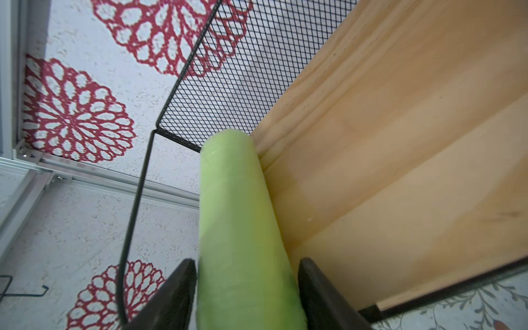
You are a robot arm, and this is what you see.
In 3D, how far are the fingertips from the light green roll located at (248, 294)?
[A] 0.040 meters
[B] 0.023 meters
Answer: B
